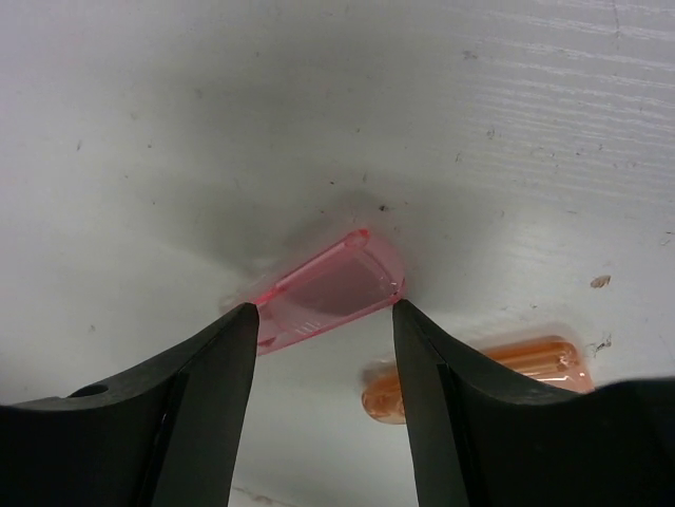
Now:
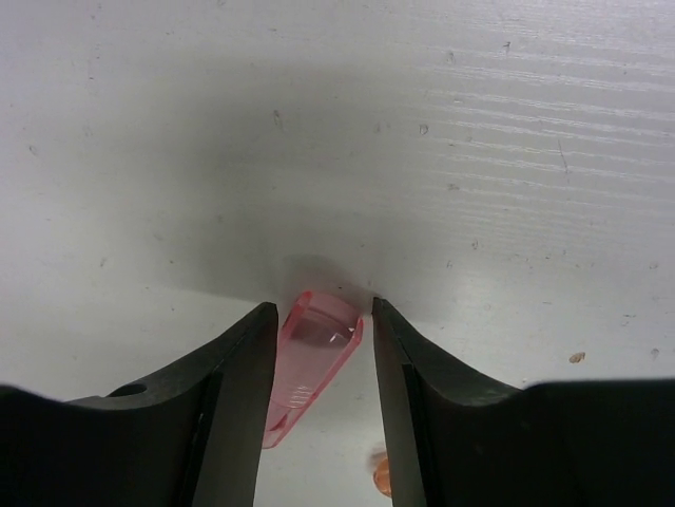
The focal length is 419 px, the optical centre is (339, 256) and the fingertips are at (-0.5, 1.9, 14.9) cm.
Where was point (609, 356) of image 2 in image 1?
[639, 279]
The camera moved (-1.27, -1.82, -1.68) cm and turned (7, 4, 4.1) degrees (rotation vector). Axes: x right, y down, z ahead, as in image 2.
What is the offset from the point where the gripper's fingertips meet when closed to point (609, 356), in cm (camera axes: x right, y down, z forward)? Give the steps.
Match in image 1: (639, 279)
Lens distortion: small
With the camera's turn undone = (639, 279) rotated by (-7, -4, -4.1) degrees = (602, 309)
Parallax in y = 309 - 356 = -47 px
Pixels from centre = 309 - 256 = 53 px
Depth = (focal length * move down - pixels from centre * move ahead) / parallax = (419 * (-1.82) - 53 * (-1.68)) / (-47) = (-762.58 - (-89.04)) / (-47) = -673.54 / (-47) = 14.3 cm
Right of the camera = (x - centre x) * depth / focal length = (609 - 339) * 14.3 / 419 = 9.2 cm
Down from the camera = (y - centre y) * depth / focal length = (356 - 256) * 14.3 / 419 = 3.4 cm
From the fingertips = (right, down, depth) - fingertips = (9.2, 3.4, 14.3) - (-0.5, 1.9, 14.9) = (9.7, 1.5, -0.6) cm
Between the fingers? no
